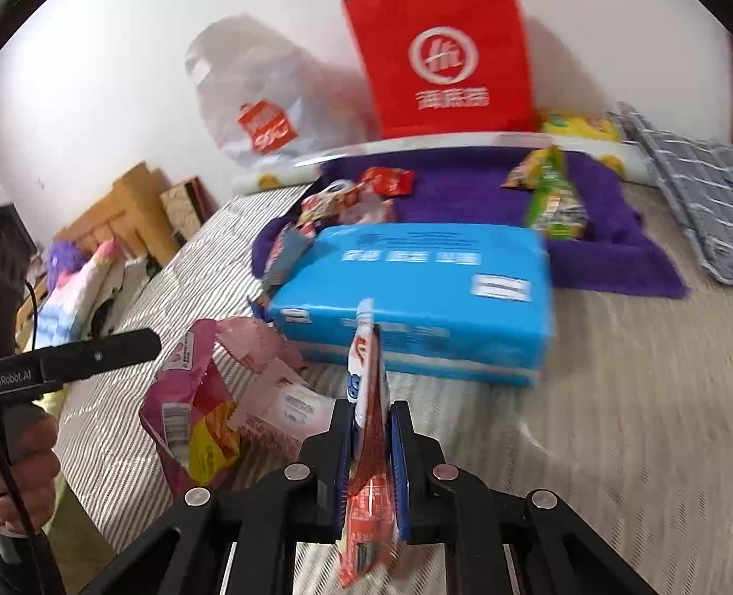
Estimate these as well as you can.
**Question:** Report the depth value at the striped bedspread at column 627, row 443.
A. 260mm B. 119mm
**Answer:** B

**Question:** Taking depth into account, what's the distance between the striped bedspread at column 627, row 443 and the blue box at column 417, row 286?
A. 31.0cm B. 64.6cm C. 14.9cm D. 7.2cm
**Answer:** C

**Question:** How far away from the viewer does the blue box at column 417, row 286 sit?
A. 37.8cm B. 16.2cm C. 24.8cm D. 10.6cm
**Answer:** B

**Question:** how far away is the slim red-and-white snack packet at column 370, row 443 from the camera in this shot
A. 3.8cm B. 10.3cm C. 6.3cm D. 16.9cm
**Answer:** B

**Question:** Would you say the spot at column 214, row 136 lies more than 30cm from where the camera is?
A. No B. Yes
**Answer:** B

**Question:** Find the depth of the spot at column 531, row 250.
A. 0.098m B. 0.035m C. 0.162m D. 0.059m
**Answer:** C

